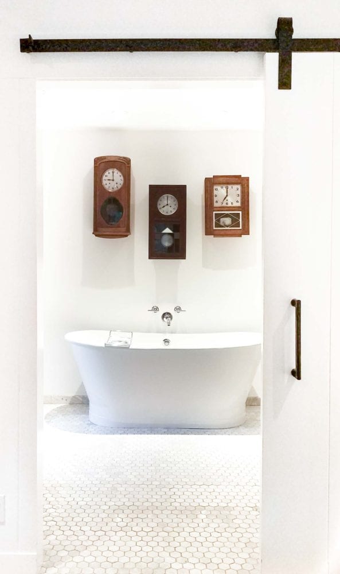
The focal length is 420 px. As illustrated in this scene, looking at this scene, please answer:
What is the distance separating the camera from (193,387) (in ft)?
10.5

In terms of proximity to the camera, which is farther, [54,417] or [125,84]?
[54,417]

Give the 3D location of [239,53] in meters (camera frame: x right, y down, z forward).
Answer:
(0.27, -0.90, 1.61)

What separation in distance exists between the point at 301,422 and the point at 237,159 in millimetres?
2912

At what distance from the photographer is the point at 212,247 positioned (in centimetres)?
393

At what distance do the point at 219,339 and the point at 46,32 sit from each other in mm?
2835

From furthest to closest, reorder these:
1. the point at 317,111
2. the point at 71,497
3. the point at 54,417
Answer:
the point at 54,417, the point at 71,497, the point at 317,111

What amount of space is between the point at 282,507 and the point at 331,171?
51.5 inches

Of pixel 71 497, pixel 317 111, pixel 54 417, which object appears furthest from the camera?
pixel 54 417

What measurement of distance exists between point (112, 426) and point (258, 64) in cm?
279

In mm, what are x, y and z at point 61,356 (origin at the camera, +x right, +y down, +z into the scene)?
(-1027, 660, 3949)

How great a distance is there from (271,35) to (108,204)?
233 cm

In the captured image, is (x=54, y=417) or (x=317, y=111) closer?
(x=317, y=111)

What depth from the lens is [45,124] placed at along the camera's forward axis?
12.7 feet

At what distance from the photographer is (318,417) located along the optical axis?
1.62 meters

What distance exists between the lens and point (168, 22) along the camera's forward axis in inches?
63.6

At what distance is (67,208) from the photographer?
3967 mm

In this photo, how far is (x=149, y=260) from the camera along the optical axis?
3936mm

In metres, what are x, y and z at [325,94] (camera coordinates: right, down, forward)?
(0.59, -0.73, 1.58)

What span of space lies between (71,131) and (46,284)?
4.82 ft

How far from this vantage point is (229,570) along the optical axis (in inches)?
67.3

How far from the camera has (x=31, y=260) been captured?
1.66m
